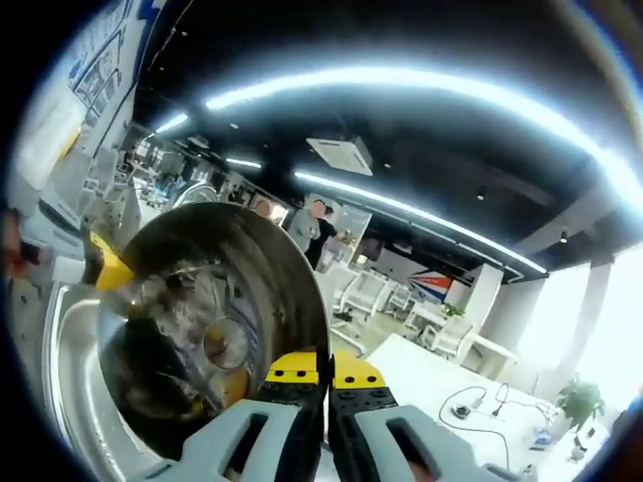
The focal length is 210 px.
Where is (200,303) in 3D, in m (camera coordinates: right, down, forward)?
(-0.108, 0.045, 0.147)

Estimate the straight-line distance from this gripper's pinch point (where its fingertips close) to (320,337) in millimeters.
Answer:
21

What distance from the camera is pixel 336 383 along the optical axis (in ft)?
0.246

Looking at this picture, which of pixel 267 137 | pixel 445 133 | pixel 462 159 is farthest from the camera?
pixel 267 137

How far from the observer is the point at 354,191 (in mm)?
4557

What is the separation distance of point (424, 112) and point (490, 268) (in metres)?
4.724

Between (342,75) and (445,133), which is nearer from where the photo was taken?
(342,75)

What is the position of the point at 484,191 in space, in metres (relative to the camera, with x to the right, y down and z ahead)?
(2.311, -0.864, 2.527)

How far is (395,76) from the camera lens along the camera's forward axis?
4.991ft

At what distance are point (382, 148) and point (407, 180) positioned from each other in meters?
0.822

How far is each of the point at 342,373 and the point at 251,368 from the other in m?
0.094

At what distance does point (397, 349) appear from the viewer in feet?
3.278

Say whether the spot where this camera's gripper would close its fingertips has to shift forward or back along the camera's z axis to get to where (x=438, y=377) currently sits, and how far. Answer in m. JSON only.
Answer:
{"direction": "forward", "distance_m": 0.665}

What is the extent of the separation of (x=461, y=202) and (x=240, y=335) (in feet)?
12.809

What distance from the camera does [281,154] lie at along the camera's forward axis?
4.505 m

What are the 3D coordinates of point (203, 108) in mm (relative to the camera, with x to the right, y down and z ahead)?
(-2741, -2983, 3194)

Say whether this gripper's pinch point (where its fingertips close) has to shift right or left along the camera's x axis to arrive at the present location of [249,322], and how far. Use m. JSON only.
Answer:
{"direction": "left", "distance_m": 0.074}

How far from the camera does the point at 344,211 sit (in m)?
4.660

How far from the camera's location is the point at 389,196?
4239 mm

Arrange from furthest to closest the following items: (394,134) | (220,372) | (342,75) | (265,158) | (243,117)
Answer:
(265,158) → (243,117) → (394,134) → (342,75) → (220,372)

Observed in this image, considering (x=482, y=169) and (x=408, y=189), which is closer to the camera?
(x=482, y=169)

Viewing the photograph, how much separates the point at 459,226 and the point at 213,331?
15.336 ft

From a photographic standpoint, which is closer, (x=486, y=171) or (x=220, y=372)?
(x=220, y=372)

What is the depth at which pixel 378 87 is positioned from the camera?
6.003 feet

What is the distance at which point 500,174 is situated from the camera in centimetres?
200.9

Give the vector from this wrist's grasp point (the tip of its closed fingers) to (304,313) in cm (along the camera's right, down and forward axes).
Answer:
(-2.8, -1.5, 0.0)

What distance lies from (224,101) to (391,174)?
11.192 feet
